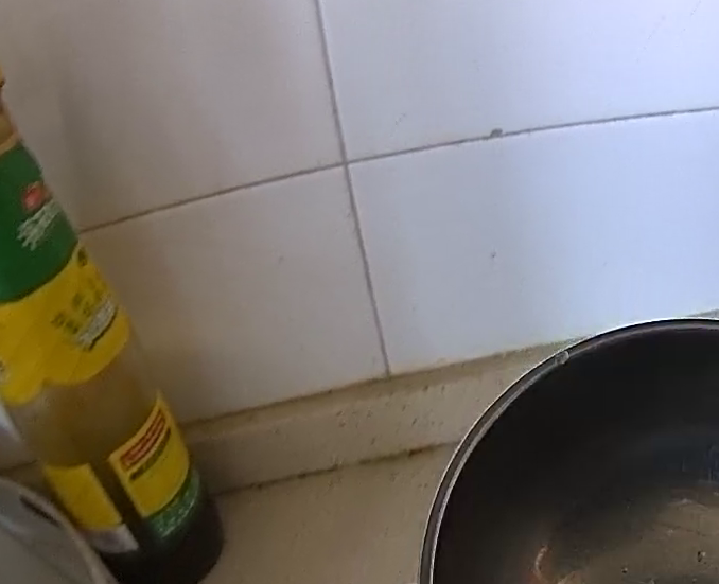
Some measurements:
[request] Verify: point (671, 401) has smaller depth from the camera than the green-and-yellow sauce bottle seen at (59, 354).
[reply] Yep
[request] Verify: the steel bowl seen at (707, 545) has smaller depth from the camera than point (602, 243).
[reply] Yep
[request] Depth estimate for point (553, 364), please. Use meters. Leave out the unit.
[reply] 0.14
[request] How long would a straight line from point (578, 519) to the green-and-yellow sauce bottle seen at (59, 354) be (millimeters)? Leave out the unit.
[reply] 226
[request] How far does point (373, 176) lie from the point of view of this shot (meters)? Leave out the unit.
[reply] 0.37
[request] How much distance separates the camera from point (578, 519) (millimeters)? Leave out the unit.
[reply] 149
